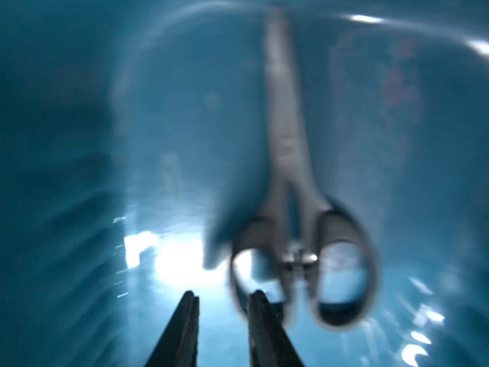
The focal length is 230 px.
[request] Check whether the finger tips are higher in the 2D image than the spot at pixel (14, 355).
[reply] yes
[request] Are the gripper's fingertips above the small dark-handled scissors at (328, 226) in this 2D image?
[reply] no
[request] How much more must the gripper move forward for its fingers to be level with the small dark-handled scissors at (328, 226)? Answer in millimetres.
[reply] 9
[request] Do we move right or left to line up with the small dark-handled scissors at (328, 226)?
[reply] right
